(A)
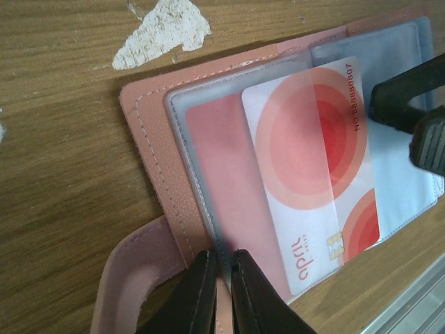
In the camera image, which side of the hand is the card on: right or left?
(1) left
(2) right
2
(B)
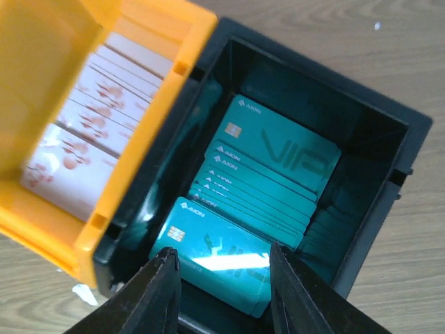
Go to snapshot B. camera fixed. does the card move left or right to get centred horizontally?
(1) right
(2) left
2
